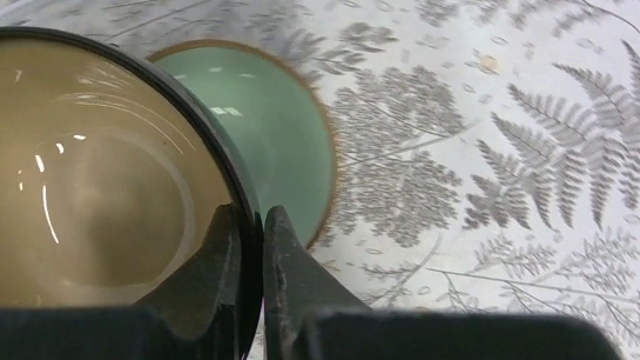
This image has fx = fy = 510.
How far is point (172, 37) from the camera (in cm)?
29.8
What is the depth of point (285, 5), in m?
0.297
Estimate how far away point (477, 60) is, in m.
0.299
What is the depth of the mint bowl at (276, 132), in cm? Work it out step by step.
Physical span ≈ 11.6 cm
Opposite edges: (206, 40), (329, 214)
Span in the image = √((329 - 206)² + (214 - 40)²) = 213 px
Depth = focal length × physical span / span in the image = 510 × 11.6 / 213 = 27.8 cm
